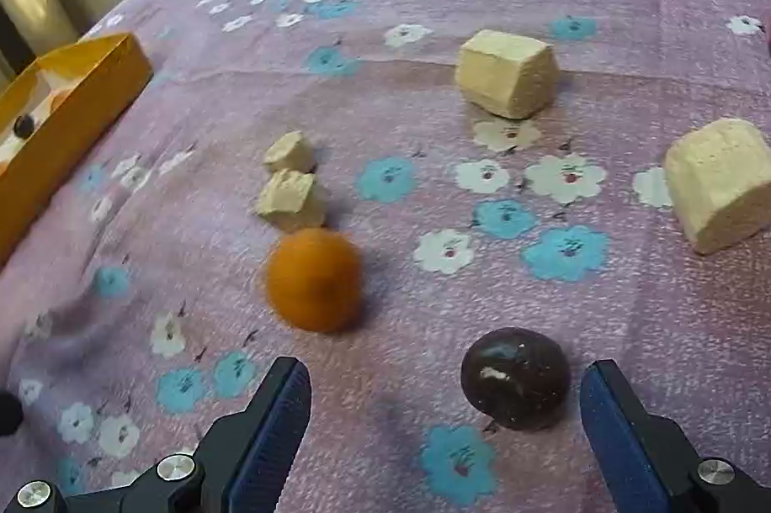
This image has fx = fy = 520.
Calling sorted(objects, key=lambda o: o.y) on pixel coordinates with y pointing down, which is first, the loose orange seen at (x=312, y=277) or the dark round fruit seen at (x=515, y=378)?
the loose orange
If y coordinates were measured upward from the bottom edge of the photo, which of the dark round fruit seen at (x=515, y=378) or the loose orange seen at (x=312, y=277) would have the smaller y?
the dark round fruit
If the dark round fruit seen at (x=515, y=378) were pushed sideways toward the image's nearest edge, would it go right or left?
right
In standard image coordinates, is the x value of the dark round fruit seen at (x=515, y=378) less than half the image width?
no
